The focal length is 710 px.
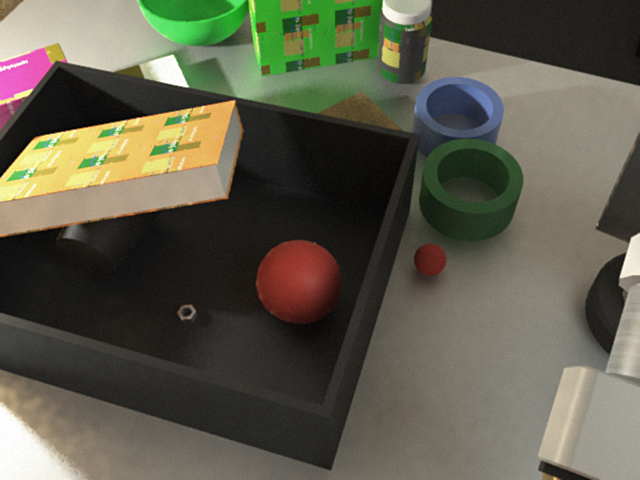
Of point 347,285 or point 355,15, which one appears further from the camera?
point 355,15

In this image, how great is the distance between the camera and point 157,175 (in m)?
0.58

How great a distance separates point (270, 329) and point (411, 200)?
8.76 inches

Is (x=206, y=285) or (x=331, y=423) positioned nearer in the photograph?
(x=331, y=423)

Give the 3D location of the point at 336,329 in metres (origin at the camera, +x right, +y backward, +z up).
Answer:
(0.016, -0.694, -0.088)

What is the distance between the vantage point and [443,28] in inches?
76.72

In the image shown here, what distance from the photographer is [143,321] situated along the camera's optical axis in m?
0.70

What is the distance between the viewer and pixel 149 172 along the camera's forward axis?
0.58m

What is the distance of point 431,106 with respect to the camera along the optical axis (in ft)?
2.77

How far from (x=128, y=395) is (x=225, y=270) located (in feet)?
0.56

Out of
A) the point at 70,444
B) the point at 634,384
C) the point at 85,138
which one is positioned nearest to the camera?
the point at 634,384

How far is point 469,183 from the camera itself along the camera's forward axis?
80.3 centimetres

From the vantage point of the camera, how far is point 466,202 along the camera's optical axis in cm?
72.6

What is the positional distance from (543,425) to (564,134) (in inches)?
14.65

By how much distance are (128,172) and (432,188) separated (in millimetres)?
314

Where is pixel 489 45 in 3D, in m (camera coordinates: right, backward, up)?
(0.456, -1.902, 0.524)

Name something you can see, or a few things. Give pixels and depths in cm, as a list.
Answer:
- ball (430,259): 70.7 cm
- nut (185,310): 70.6 cm

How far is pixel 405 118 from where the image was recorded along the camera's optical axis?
2.844 feet
